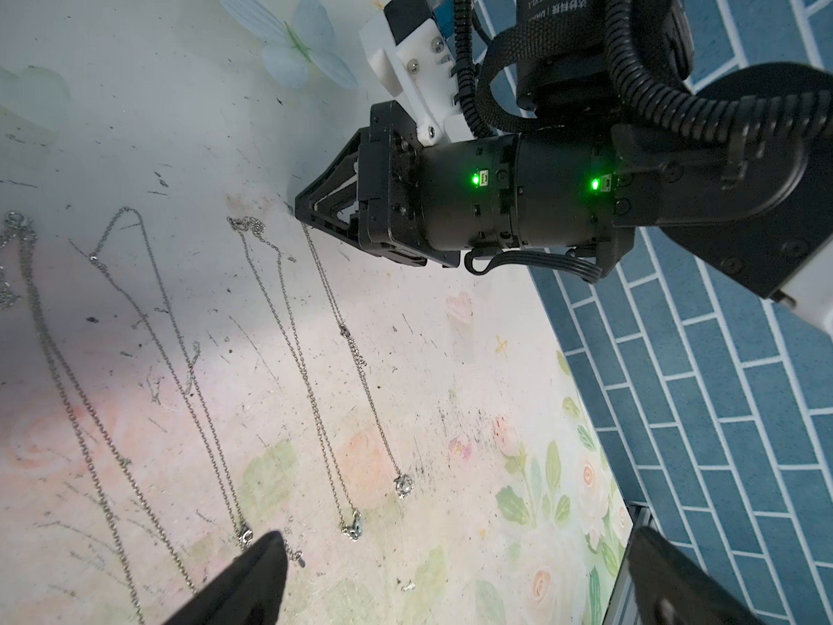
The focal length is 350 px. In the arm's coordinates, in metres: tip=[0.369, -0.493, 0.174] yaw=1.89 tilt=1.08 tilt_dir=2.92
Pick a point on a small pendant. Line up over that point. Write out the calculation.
Small pendant: at (405, 483)
Going straight down, the gripper lands at: (267, 510)
Offset right in the picture ~ 0.094 m
Offset up in the picture ~ 0.014 m
Picture right, in the arm's axes = (cos(yaw), sin(yaw)) = (cos(1.89), sin(1.89)) = (-0.314, 0.949)
Picture up, in the arm's axes = (-sin(yaw), cos(yaw)) = (-0.949, -0.314)
Move = offset right * picture right + offset up * picture up = 0.094 * (-0.314, 0.949) + 0.014 * (-0.949, -0.314) = (-0.043, 0.085) m
Target = tip + move = (0.369, -0.493) + (-0.043, 0.085) = (0.326, -0.408) m
Length of the move = sqrt((-0.043)**2 + 0.085**2) = 0.095 m
Lined up before the move (within 0.02 m)? 0.095 >= 0.02, so no
